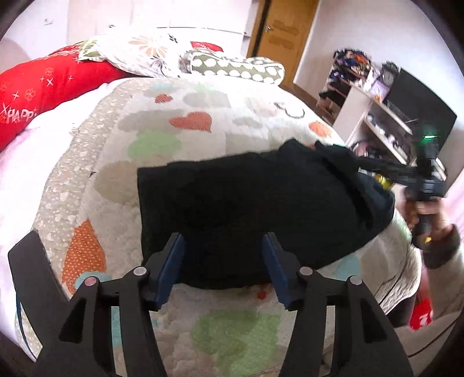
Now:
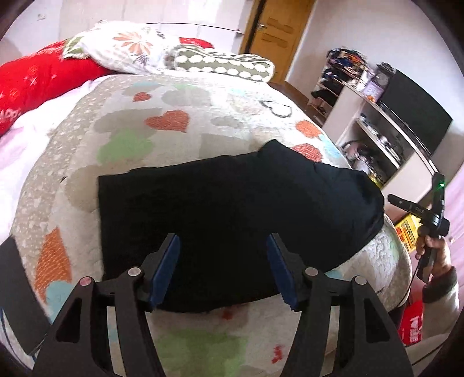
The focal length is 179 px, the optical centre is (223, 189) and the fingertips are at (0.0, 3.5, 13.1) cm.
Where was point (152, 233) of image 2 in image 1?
[185, 223]
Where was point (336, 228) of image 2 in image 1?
[350, 218]
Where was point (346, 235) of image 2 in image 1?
[360, 225]
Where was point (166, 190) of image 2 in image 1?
[204, 181]
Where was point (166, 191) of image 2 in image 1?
[204, 182]
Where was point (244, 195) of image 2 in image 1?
[270, 187]
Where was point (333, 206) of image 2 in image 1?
[347, 199]
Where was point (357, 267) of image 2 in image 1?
[371, 253]
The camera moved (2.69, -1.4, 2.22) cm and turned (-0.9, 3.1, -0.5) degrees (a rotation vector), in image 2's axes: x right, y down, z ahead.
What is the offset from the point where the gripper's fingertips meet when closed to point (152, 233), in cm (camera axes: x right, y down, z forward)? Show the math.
Same point in image 1: (185, 223)
Lens distortion: too large to triangulate
Depth ~ 15.2 cm
Right of the camera ~ -6.5 cm
Down from the camera ~ 4.0 cm
From the fingertips = (right, down, depth) - fingertips = (-6.5, 4.0, 15.2) - (0.0, 3.5, 13.1) = (-6.5, 0.5, 2.1) cm
Between the fingers? no
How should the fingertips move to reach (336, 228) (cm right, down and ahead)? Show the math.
Same point in image 1: (350, 218)
Lens distortion: large, but it has little effect on this depth
Without the rotation = (350, 218) rotated by (0.9, -3.1, 0.5) degrees = (335, 215)
Shift in y = 215 - 228 = -13 px
Pixels from centre = 215 - 189 = 26 px
Depth = (focal length * move down - pixels from centre * move ahead) / shift = (179 * (-1.4) - 26 * 2.22) / (-13) = (-250.6 - 57.72) / (-13) = -308.32 / (-13) = 23.7 cm
Right of the camera ~ 17.7 cm
Down from the camera ~ 6.0 cm
From the fingertips = (right, down, depth) - fingertips = (17.7, 6.0, 23.7) - (0.0, 3.5, 13.1) = (17.7, 2.5, 10.6) cm
Between the fingers? no
